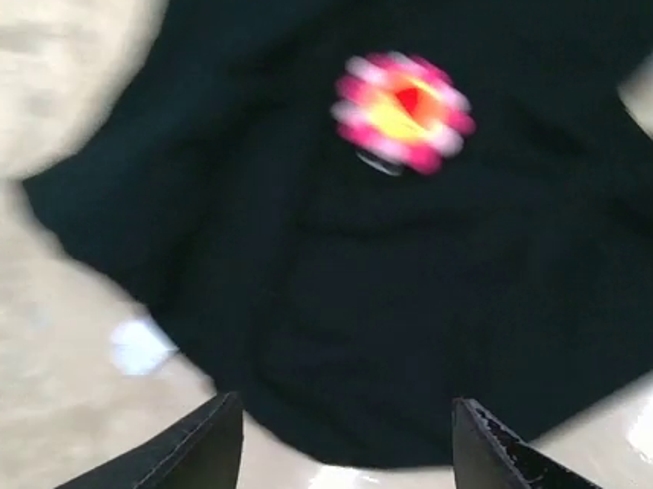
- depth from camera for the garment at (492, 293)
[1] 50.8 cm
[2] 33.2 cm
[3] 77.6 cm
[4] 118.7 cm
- 2
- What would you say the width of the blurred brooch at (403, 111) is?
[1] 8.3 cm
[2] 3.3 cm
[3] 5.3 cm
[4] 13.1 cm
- 1
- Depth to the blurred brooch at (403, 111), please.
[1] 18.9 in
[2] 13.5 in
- 2
